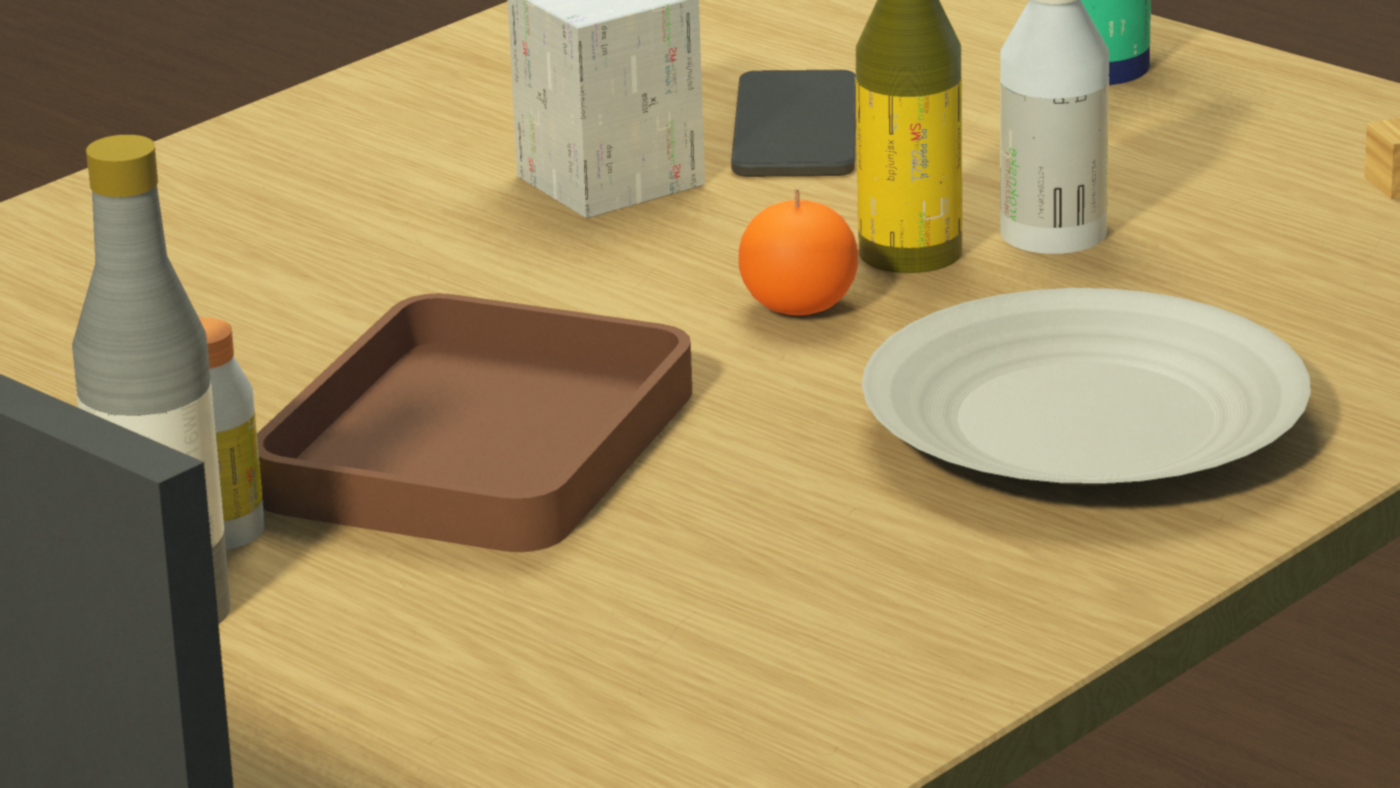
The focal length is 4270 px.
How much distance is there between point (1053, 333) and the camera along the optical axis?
2.183 metres

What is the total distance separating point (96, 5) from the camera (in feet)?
15.090

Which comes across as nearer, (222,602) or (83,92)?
(222,602)

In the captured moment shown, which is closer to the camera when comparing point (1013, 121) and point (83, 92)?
point (1013, 121)

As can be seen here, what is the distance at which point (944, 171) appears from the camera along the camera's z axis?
226.4cm

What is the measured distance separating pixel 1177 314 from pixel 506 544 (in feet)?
1.283

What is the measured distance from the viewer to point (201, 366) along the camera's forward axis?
6.249 feet

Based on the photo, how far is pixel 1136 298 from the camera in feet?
7.193

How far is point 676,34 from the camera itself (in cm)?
235.0

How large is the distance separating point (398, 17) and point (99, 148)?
2.687 m

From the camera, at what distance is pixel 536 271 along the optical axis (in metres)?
2.300

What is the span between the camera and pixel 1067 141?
2.272 meters

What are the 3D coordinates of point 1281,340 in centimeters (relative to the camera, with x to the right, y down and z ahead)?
(29.1, -2.7, 213.9)

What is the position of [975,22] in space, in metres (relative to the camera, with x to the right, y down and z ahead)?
(0.169, -0.227, 2.613)

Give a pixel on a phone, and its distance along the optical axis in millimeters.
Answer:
(795, 123), 2455 millimeters

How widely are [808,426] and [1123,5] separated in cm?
48.6

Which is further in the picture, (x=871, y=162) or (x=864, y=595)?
(x=871, y=162)

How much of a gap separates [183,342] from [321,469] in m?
0.160

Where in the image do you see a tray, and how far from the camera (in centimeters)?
(475, 421), 213.1 centimeters
